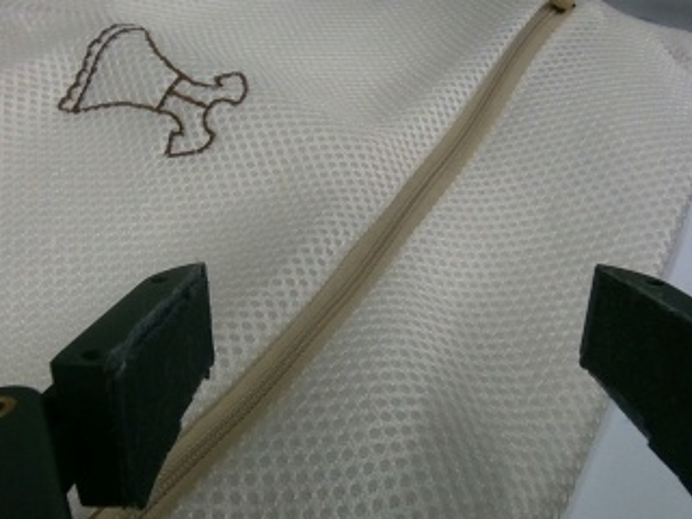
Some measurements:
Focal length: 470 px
Which sits further from the lens, the surface at x=102, y=370 or the zipper seen at x=375, y=254? Use a full sentence.

Of the pair the zipper seen at x=375, y=254 and the surface at x=102, y=370, the one farther out is the zipper seen at x=375, y=254.

What is the true 3D distance from the surface at x=327, y=383 to the zipper seen at x=375, y=254? A rough figure will do. Use a full sentence.

The estimated distance from the zipper seen at x=375, y=254 to the surface at x=327, y=383 is 2 inches.

Give an estimate of the distance between the surface at x=189, y=483 and the surface at x=357, y=299. A rough figure will do. Use a full sentence.

The 3D distance between the surface at x=189, y=483 and the surface at x=357, y=299 comes to 3 inches.

closer to camera: the surface at x=189, y=483 or the surface at x=613, y=148? Use a full sentence.

Between the surface at x=189, y=483 and the surface at x=613, y=148, the one more in the foreground is the surface at x=189, y=483.

